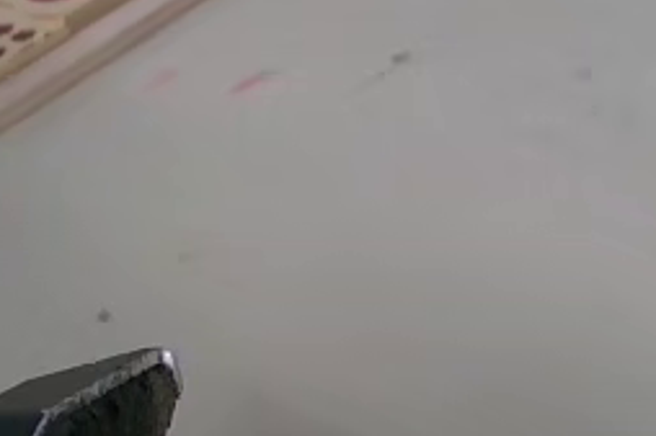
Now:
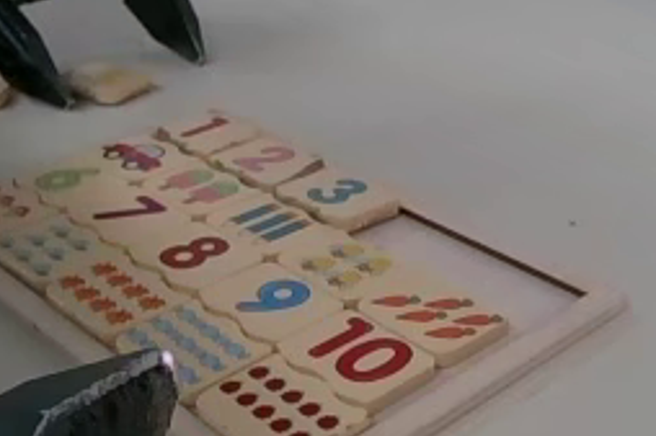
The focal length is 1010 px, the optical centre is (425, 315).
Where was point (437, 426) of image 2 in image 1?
[147, 28]
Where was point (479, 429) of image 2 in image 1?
[192, 23]
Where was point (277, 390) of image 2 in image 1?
out of view
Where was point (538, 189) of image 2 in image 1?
out of view
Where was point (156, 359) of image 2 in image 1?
on the gripper
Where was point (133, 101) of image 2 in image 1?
out of view
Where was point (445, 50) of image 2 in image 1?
out of view
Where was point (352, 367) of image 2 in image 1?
out of view
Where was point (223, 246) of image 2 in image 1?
out of view
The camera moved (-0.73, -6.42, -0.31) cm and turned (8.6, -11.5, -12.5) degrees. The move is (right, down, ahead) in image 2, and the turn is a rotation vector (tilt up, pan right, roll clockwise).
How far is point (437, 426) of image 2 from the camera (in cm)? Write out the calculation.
Match in image 1: (147, 28)
Lens distortion: small
Corrected for the turn = (147, 28) rotated by (-8.6, 11.5, 12.5) degrees = (409, 163)
Parallax in y = 163 - 426 = -263 px
Pixels from centre = 163 - 315 = -152 px
Depth = (focal length * move down - pixels from centre * move ahead) / parallax = (1010 * (-6.42) - (-152) * (-0.31)) / (-263) = (-6484.2 - 47.12) / (-263) = -6531.32 / (-263) = 24.8 cm
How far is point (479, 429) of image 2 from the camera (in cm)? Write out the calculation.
Match in image 1: (192, 23)
Lens distortion: small
Corrected for the turn = (192, 23) rotated by (-8.6, 11.5, 12.5) degrees = (450, 166)
Parallax in y = 166 - 429 = -263 px
Pixels from centre = 166 - 315 = -149 px
Depth = (focal length * move down - pixels from centre * move ahead) / parallax = (1010 * (-6.42) - (-149) * (-0.31)) / (-263) = (-6484.2 - 46.19) / (-263) = -6530.39 / (-263) = 24.8 cm
